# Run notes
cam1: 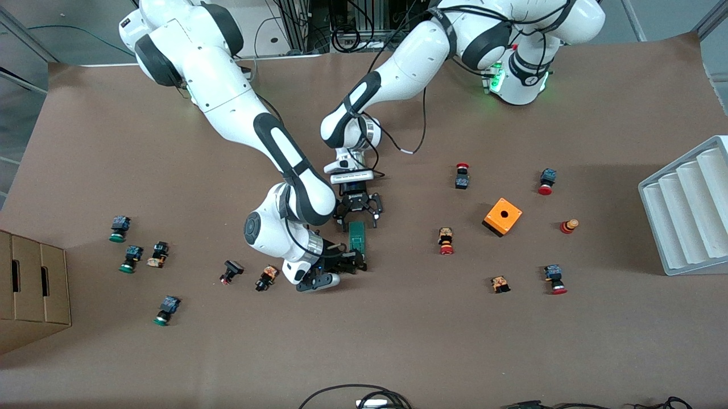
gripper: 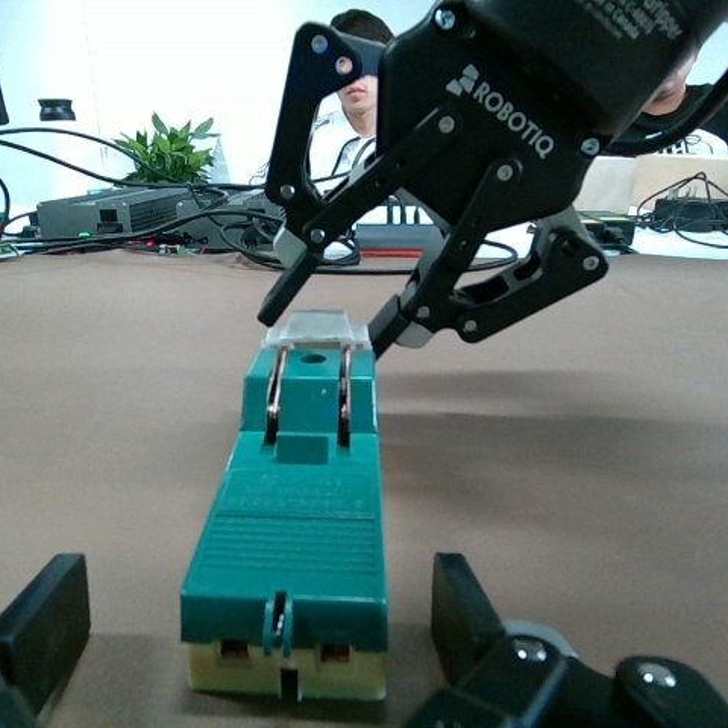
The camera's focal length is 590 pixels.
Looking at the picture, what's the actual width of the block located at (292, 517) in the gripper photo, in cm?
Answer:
4.3
